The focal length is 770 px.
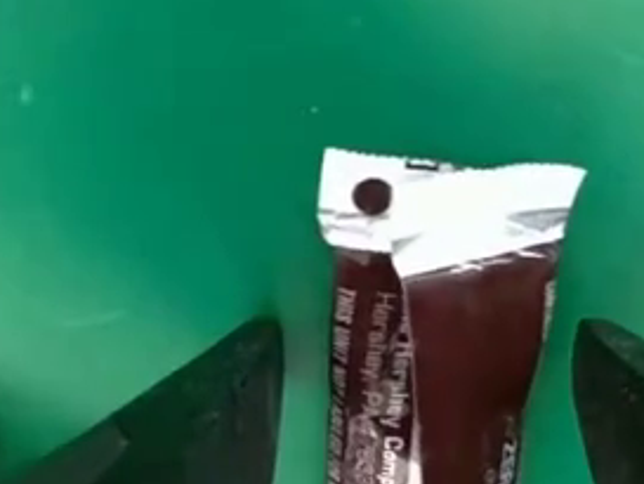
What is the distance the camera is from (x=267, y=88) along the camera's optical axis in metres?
0.09

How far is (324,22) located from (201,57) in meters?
0.01

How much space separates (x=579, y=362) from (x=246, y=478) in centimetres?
5.2

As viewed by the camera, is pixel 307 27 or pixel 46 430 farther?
pixel 46 430

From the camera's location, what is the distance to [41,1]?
0.09m

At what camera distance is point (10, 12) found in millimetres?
86

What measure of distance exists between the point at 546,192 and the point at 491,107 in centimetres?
1.3

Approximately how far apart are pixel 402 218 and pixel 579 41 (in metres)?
0.03

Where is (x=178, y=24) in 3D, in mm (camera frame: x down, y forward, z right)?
(-25, 88, -16)

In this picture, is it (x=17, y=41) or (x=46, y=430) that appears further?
(x=46, y=430)

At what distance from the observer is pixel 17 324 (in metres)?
0.10

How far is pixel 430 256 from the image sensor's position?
94 millimetres

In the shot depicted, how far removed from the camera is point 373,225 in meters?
0.09

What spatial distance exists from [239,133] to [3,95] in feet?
0.09

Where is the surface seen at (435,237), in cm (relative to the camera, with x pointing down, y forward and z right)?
(-0.1, 9.4, 1.4)

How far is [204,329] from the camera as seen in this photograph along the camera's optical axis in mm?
105

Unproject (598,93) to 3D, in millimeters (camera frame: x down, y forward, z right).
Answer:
(-19, 95, 35)

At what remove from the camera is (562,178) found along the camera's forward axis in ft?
0.31

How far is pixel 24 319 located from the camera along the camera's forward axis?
0.10 metres
